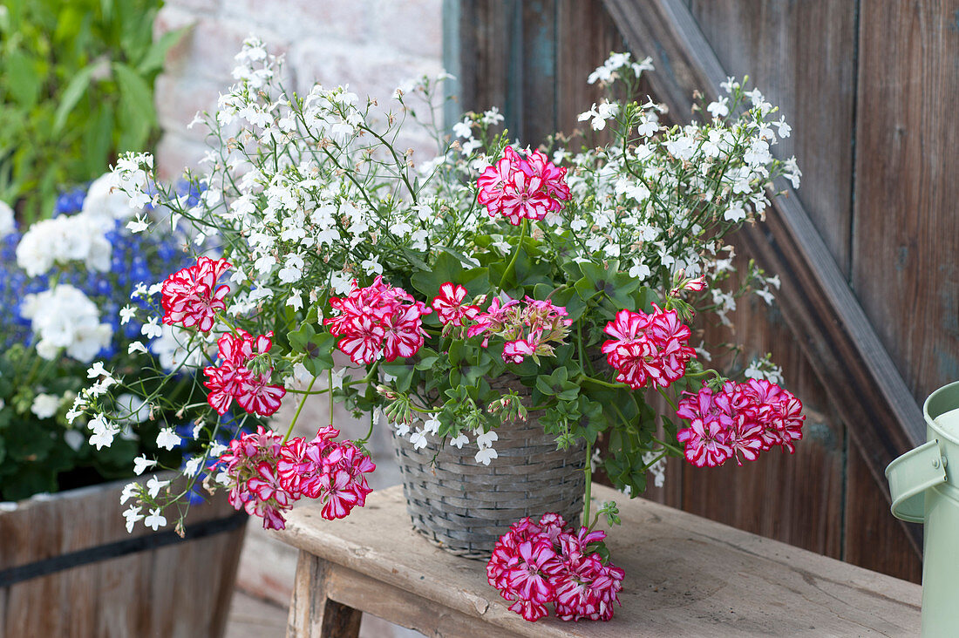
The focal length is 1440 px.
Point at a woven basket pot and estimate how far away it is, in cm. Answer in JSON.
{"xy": [489, 488], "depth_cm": 143.8}
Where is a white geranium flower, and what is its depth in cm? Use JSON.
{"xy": [66, 323], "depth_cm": 194.8}
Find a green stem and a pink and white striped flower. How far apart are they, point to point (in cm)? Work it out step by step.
Green stem: at (588, 481), depth ≈ 139.8 cm
Pink and white striped flower: at (377, 322), depth ≈ 129.0 cm
Offset across the image ≈ 25.0 cm
Depth offset = 139.8 - 129.0 = 10.8 cm
Straight-line distance = √(offset across the image² + depth offset²) = √(25.0² + 10.8²) = 27.2 cm
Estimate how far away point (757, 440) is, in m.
1.344
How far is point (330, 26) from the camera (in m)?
2.256
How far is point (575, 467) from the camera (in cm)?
146.7
